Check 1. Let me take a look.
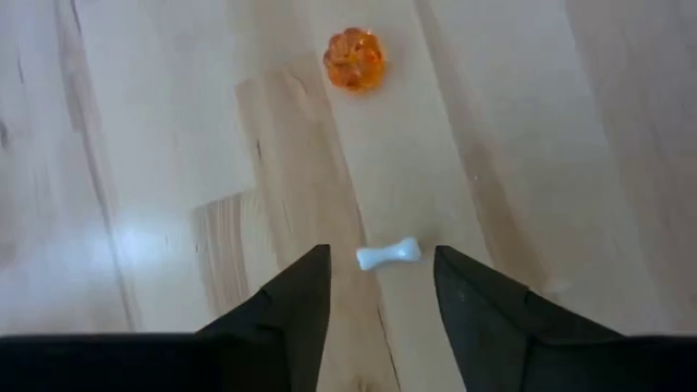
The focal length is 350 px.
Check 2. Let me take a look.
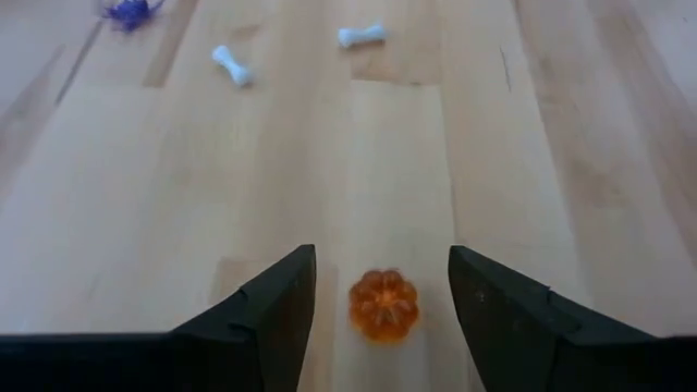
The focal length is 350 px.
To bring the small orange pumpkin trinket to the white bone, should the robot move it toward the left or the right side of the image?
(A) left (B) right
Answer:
A
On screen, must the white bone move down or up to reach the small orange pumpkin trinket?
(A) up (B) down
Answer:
B
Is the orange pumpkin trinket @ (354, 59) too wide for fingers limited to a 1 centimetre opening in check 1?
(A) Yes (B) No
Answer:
A
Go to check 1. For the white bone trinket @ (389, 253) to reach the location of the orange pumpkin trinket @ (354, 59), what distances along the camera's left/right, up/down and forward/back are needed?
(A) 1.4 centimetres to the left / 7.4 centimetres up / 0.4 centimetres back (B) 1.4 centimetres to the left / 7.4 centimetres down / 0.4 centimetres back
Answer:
A
